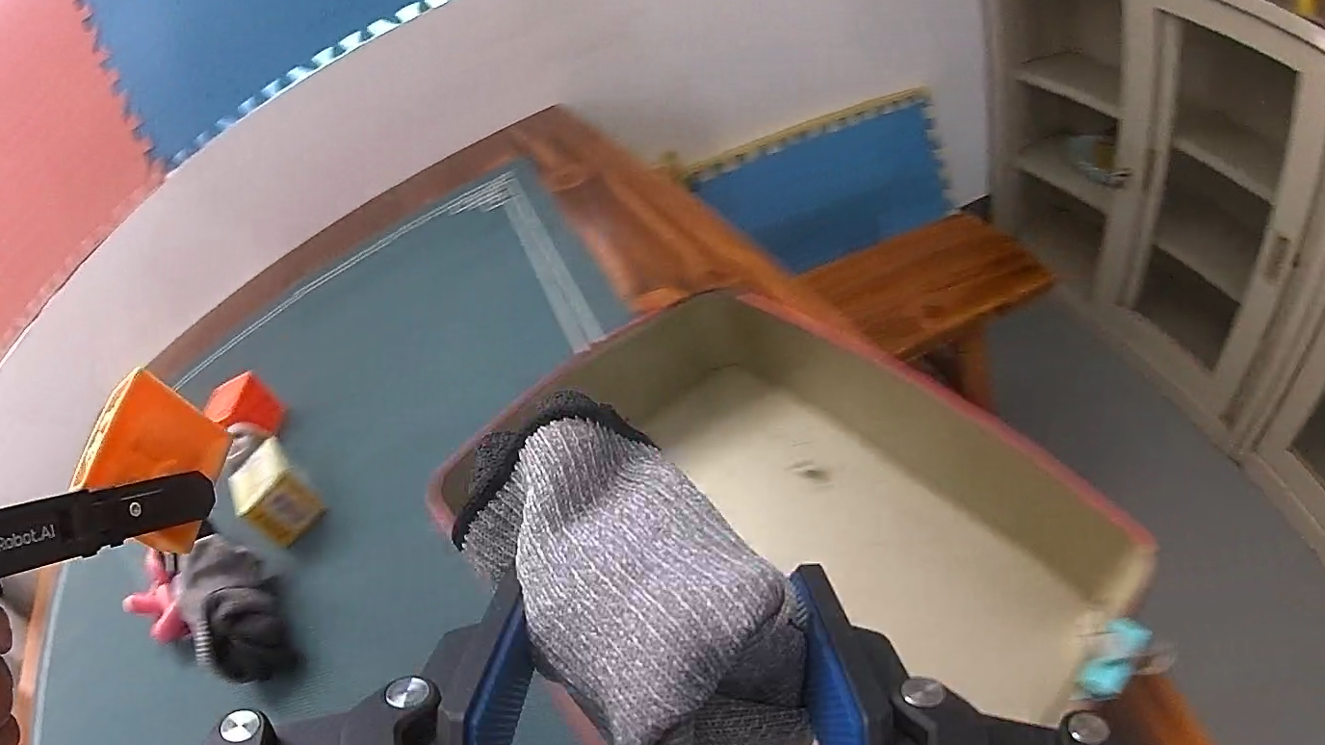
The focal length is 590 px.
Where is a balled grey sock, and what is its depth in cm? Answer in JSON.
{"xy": [662, 623], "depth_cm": 8.9}
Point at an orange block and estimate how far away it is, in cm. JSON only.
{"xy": [244, 398], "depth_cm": 39.7}
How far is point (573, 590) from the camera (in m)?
0.098
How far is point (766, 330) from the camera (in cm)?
29.0
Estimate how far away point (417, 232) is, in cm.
60.0
